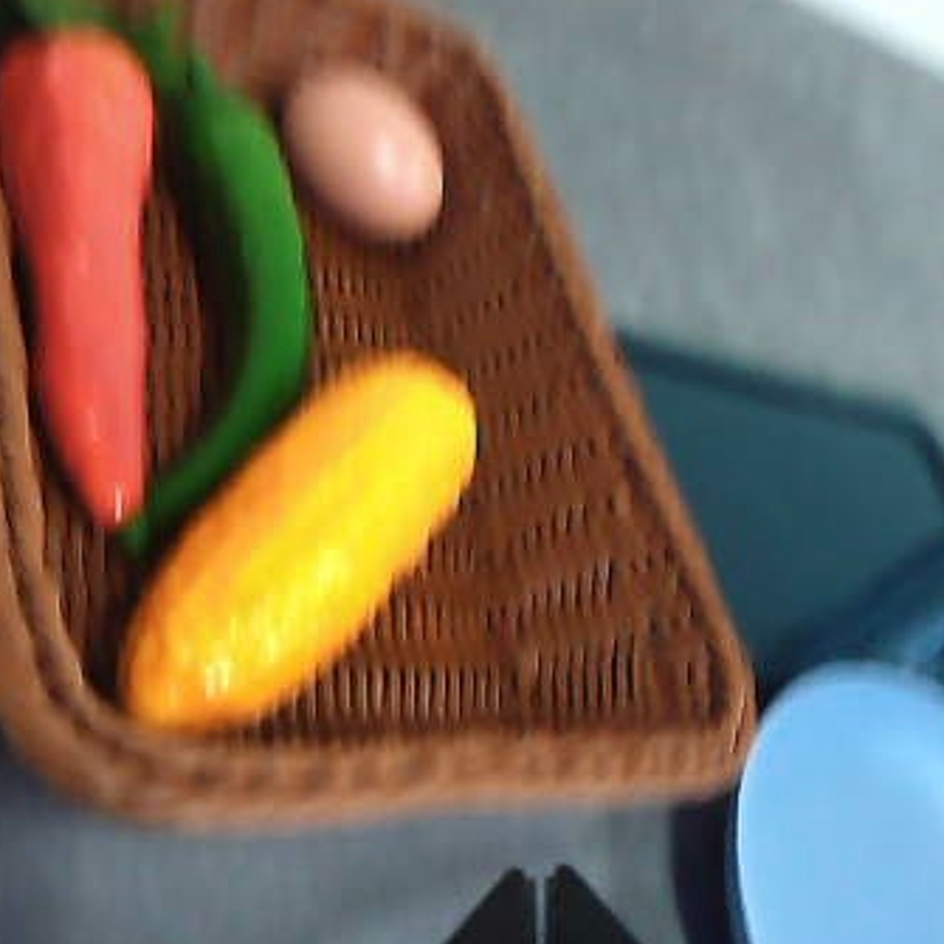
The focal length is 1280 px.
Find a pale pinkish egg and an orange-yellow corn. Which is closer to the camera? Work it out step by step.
Pale pinkish egg: at (362, 153), depth ≈ 41.4 cm
Orange-yellow corn: at (300, 536), depth ≈ 29.3 cm
Depths: 29.3 < 41.4
Answer: orange-yellow corn
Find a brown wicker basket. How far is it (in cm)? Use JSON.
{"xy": [553, 624], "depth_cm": 37.2}
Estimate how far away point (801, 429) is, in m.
0.571
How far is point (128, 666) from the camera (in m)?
0.267
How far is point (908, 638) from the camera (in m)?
0.532
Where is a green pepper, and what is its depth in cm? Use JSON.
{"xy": [249, 274], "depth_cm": 35.5}
